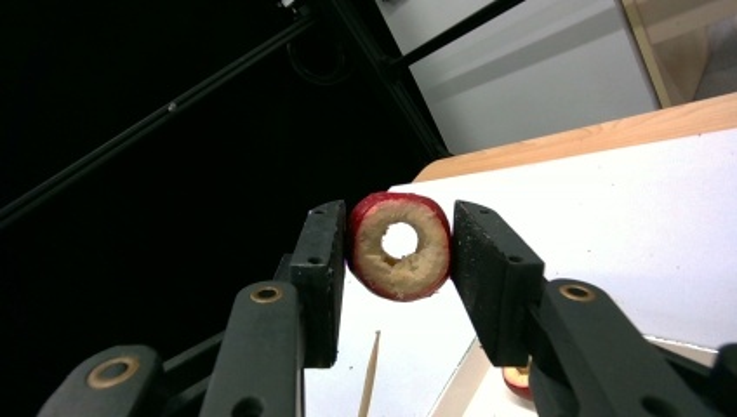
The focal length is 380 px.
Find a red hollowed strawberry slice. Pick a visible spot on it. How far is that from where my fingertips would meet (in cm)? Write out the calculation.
Where the fingertips would meet: pixel (397, 230), depth ≈ 11.2 cm
Red hollowed strawberry slice: pixel (405, 278), depth ≈ 8.2 cm
Forward = object depth - fingertip depth = 8.2 - 11.2 = -3.0 cm
Right of the fingertips ≈ -0.1 cm
Down from the fingertips ≈ 0.9 cm
Distance = sqrt(forward^2 + right^2 + down^2) = sqrt((-3.0)^2 + (-0.1)^2 + 0.9^2) = 3.1 cm
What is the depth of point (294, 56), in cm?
123.6
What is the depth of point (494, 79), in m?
1.511
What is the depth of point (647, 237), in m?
0.256
